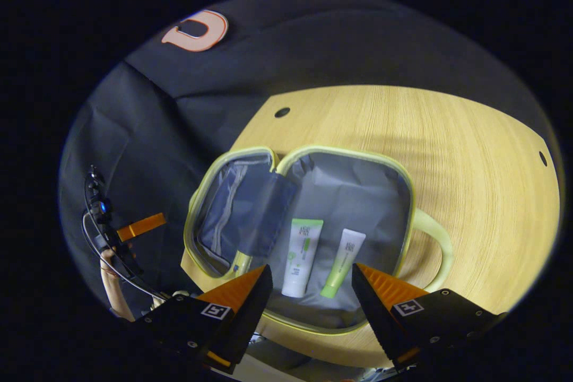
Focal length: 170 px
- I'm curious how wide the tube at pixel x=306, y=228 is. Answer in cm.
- 4 cm.
